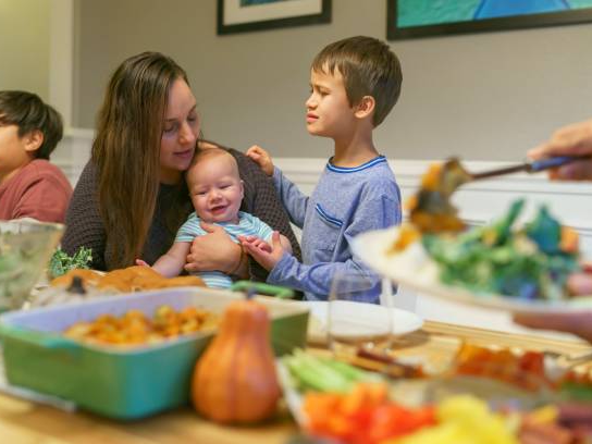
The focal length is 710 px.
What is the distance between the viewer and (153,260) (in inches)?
76.3

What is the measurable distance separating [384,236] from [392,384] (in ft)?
0.63

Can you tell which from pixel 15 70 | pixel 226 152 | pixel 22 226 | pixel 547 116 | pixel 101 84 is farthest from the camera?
pixel 15 70

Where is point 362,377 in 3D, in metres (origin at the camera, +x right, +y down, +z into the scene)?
(0.07, 0.16, 0.74)

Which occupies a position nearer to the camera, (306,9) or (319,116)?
(319,116)

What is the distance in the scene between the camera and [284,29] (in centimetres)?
283

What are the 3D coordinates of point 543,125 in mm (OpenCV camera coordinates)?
(805, -313, 2312)

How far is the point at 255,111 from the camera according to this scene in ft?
9.73

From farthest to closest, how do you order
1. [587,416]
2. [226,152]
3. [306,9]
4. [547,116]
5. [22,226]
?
[306,9] → [547,116] → [226,152] → [22,226] → [587,416]

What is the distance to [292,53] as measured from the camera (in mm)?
2820

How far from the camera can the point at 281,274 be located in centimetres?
175

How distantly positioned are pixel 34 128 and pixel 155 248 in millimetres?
1050

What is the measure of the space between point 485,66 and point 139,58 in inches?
46.4

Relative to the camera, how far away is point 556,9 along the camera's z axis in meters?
2.23

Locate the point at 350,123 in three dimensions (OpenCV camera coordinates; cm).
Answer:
(16, -28, 203)

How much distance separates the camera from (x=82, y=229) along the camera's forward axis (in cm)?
191

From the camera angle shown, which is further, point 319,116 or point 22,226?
point 319,116

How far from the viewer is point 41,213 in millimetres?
2401

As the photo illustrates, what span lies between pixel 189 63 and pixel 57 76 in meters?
0.77

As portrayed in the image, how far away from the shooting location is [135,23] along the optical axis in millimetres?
3301

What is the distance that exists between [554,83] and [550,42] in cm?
13

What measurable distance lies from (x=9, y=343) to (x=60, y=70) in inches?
116

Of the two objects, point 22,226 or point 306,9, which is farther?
point 306,9
